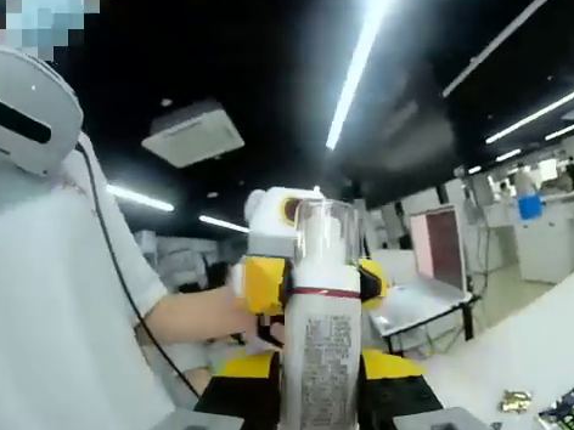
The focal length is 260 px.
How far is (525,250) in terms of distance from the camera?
1.888 meters

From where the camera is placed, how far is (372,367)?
0.264 ft

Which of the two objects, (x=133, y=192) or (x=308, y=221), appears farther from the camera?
(x=133, y=192)

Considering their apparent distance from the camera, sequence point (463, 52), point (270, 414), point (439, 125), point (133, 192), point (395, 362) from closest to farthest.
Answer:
point (270, 414) < point (395, 362) < point (439, 125) < point (463, 52) < point (133, 192)

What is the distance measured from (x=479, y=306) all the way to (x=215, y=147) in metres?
3.492

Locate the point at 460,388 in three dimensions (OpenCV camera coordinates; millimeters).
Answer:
(344, 349, 345)

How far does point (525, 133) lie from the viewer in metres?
3.297

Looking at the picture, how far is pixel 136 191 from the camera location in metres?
3.832

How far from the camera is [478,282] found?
8.533 feet

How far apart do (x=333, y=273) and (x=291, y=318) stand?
24 mm

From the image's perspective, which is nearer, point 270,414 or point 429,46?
point 270,414

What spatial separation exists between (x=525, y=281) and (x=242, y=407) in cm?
337.8

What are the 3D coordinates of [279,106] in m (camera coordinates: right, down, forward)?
(-0.112, -1.204, 2.679)

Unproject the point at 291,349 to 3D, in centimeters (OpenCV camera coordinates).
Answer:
(0.1, 5.0, 8.7)

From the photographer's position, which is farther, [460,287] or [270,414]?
[460,287]

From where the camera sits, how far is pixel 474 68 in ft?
6.947

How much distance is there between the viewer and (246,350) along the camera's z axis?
0.964 metres

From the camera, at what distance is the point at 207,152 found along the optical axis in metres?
3.068

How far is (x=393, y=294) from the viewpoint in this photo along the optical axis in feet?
2.545

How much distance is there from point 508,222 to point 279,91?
3.063m

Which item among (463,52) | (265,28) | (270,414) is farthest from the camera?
(463,52)

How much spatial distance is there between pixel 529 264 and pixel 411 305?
2582mm

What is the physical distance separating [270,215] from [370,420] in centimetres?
18.0
